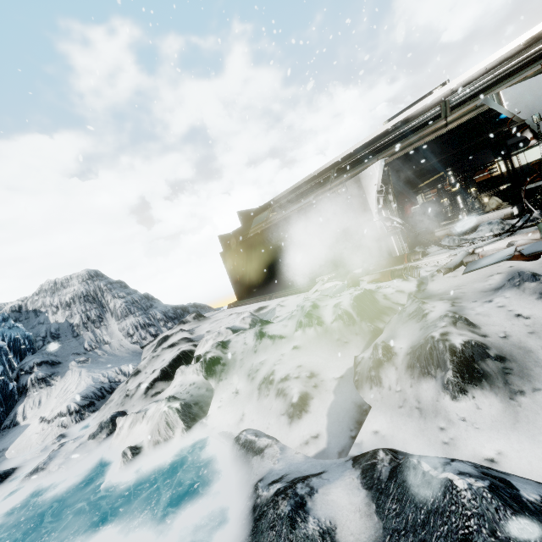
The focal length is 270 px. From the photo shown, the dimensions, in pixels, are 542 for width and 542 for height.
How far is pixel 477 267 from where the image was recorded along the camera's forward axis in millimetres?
4977

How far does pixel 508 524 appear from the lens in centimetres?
157

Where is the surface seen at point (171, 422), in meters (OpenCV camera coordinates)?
(-1.82, 2.76, 4.95)

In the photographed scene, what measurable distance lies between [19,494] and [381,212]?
1041 centimetres

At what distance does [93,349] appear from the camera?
11984 mm

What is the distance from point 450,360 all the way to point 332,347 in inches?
83.1

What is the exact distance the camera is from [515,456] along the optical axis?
7.63ft

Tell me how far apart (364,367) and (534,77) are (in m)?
6.05

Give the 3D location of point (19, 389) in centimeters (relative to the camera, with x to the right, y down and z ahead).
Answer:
(-893, 423, 963)

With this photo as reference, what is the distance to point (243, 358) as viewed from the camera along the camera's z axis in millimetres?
5984

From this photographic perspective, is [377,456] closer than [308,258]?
Yes

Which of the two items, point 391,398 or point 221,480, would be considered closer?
point 391,398

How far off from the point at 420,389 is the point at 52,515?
6.11 metres

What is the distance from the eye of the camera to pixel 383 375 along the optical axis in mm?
3654

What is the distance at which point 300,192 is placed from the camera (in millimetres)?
11578

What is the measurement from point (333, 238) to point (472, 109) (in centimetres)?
469

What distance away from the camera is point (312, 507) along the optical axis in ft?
7.79

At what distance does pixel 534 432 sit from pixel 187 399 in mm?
5262

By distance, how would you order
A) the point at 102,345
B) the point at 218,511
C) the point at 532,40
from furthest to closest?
1. the point at 102,345
2. the point at 532,40
3. the point at 218,511

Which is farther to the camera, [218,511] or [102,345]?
[102,345]

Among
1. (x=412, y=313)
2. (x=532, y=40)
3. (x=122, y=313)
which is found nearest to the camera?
(x=412, y=313)

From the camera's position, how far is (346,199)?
343 inches

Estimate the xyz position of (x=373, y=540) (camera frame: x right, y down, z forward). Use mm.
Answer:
(769, 2033, 2043)
